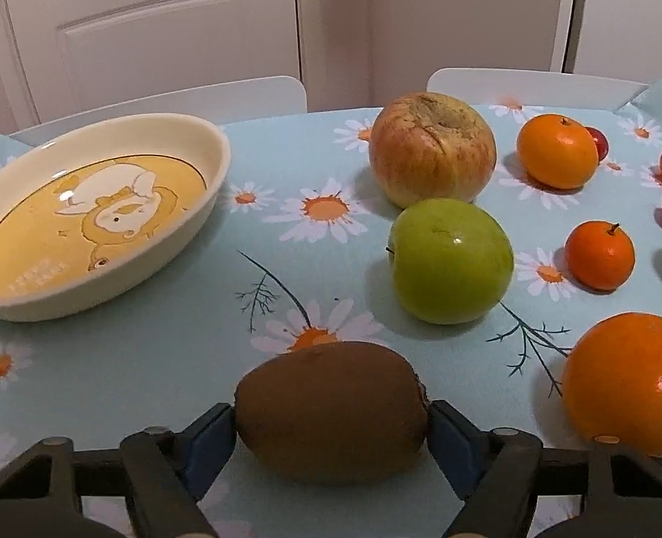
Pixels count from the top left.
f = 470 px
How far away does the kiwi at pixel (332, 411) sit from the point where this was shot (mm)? About 130 mm.
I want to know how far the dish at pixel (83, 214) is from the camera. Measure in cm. Looks like 27.3 cm.
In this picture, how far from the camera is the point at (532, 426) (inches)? That's 6.4 in.
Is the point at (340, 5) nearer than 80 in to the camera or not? Yes
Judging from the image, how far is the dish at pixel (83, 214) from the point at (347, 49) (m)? Estimated: 1.065 m.
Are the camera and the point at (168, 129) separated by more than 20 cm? Yes
